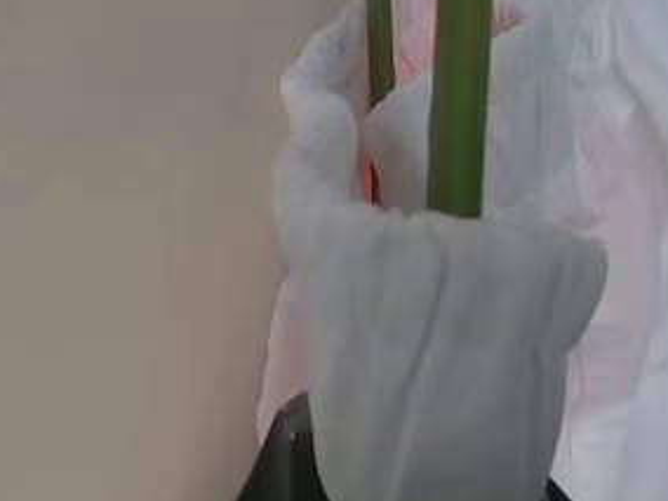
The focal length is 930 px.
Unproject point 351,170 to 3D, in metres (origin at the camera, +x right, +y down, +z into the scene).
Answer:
(0.001, -0.007, 0.079)

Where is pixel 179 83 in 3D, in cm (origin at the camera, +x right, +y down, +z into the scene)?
(-4.7, -5.0, 28.7)

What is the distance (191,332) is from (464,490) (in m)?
0.211

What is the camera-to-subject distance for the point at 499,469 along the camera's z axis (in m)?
0.060

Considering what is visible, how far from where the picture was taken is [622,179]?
0.773ft

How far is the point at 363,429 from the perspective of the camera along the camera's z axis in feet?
0.199

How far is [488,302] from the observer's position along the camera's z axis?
0.059m

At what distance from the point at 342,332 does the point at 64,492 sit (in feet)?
0.730

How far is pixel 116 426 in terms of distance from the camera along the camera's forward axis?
262 mm

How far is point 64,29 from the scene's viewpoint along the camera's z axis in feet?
1.009

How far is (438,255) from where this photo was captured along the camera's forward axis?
0.192 feet

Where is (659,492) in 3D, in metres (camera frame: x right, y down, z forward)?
(0.080, 0.060, 0.227)

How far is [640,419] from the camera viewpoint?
233 millimetres

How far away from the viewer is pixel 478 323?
5.9 cm
